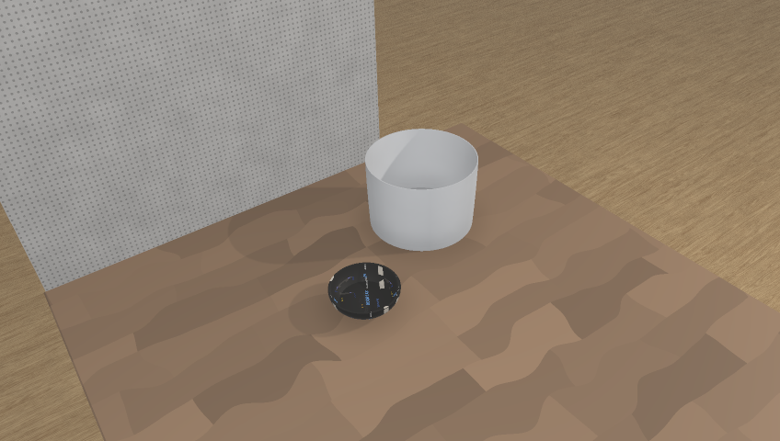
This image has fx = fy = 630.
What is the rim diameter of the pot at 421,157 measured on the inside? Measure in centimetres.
16.9
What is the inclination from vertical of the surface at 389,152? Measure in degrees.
1
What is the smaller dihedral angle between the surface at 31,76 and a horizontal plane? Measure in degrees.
90
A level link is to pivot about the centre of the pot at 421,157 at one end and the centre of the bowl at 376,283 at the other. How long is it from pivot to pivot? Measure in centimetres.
20.9
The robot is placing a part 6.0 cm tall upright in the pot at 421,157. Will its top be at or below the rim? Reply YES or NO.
YES.
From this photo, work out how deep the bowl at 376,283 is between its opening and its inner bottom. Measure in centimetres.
2.3
